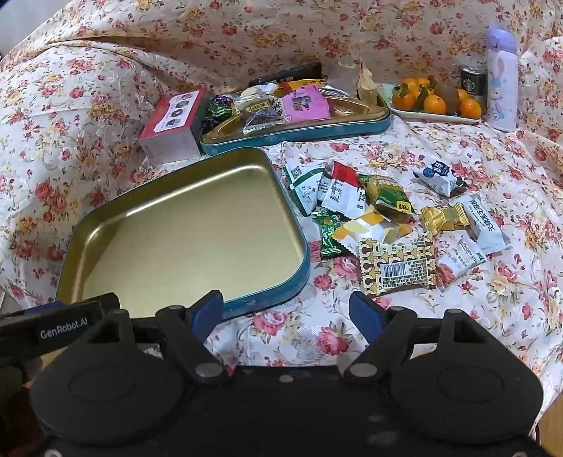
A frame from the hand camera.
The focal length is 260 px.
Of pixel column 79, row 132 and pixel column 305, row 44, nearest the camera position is pixel column 79, row 132.
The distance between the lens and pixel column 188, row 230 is 29 centimetres.
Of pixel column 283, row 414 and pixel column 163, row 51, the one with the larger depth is pixel column 163, row 51.
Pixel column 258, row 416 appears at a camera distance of 4 centimetres.
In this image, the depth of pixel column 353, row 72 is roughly 41 centimetres.
